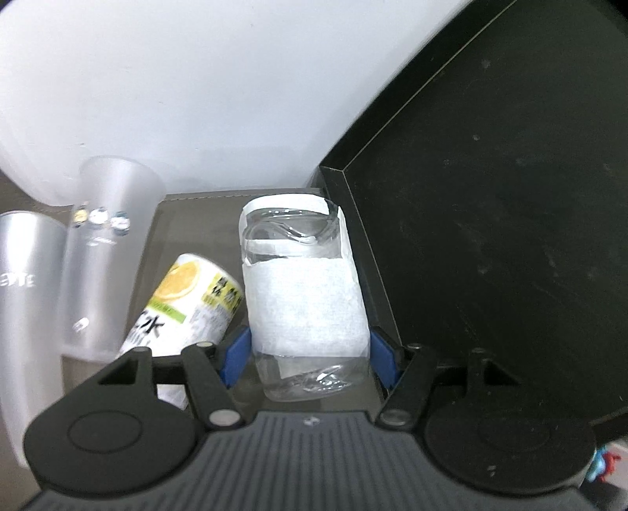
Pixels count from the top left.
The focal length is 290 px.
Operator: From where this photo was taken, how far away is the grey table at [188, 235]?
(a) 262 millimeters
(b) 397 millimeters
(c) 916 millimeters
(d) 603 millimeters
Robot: (a)
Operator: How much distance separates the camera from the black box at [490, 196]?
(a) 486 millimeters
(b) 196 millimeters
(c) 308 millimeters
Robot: (b)
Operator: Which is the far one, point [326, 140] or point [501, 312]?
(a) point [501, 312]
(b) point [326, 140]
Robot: (b)
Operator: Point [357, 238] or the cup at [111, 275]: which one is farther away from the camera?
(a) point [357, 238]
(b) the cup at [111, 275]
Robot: (a)
